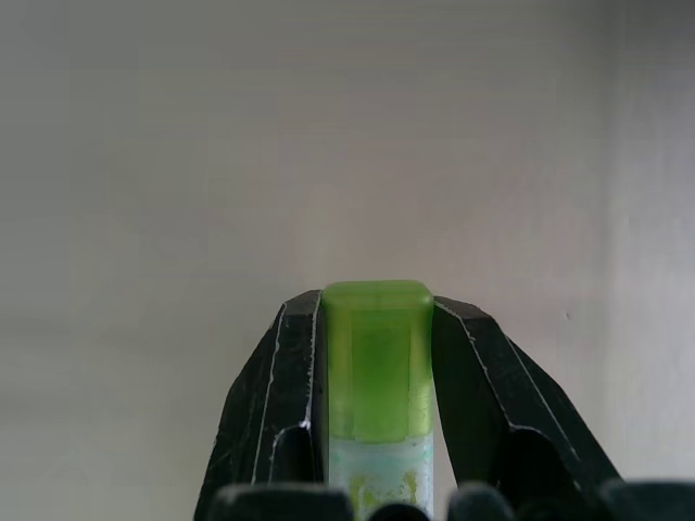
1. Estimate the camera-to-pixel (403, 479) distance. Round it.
Roughly 10 cm from the viewpoint.
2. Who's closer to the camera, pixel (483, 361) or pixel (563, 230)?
Should be pixel (483, 361).
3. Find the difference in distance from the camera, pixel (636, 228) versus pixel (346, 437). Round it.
My estimate is 2 cm.
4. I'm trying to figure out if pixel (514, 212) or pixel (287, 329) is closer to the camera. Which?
Pixel (287, 329) is closer to the camera.
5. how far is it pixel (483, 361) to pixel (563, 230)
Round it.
approx 7 cm
